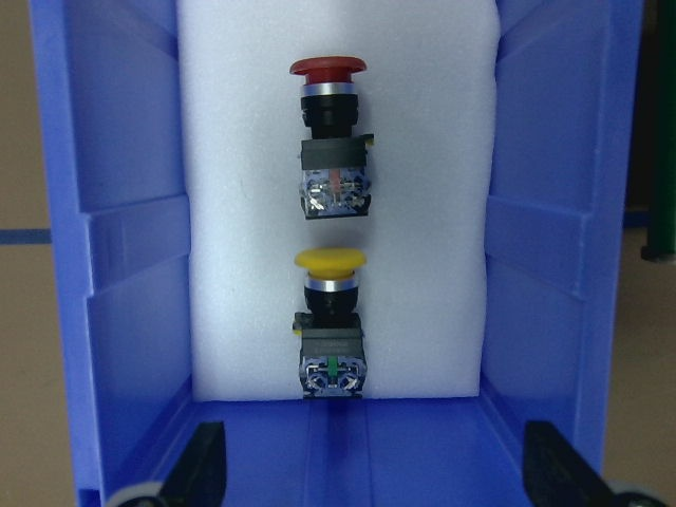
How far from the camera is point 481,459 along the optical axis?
25.1 cm

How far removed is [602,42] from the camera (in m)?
0.169

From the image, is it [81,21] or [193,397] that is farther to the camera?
[193,397]

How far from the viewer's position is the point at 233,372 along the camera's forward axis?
0.299m

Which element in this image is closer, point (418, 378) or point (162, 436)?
point (162, 436)

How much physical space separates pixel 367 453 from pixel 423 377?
0.065m

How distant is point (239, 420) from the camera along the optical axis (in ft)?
0.923

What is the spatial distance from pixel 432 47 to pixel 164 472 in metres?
0.256

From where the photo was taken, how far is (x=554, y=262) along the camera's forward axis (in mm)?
205

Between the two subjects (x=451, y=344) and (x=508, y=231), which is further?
(x=451, y=344)

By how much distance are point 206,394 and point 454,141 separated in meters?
0.208

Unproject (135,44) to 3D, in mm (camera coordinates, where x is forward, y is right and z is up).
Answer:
(221, -95, 94)

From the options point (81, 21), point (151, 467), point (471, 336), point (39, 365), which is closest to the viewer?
point (81, 21)

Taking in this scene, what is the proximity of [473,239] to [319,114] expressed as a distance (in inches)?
4.39

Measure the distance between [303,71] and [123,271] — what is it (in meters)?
0.127

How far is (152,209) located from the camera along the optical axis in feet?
0.778

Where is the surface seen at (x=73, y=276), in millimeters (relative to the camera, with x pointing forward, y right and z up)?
(184, -102, -8)

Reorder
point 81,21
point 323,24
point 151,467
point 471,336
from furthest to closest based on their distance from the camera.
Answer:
point 471,336 → point 323,24 → point 151,467 → point 81,21

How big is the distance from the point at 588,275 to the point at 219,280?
196 millimetres

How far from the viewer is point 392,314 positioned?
29.3 cm

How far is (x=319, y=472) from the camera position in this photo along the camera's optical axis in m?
0.241

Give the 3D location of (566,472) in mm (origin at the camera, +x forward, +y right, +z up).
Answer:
(115, 51, -51)

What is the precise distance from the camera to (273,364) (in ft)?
0.979
